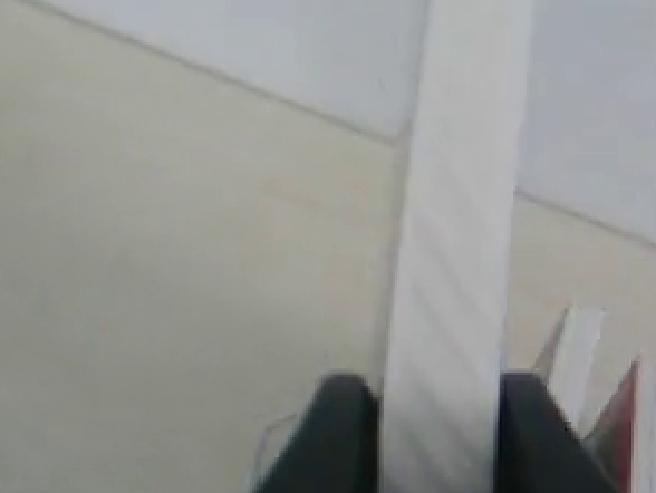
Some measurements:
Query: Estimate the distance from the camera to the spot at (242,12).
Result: ~61.0 cm
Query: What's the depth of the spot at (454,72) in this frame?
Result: ~10.2 cm
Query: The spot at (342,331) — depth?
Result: ~58.4 cm
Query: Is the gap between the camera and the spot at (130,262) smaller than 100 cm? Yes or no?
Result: yes
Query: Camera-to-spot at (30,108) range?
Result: ~66.2 cm
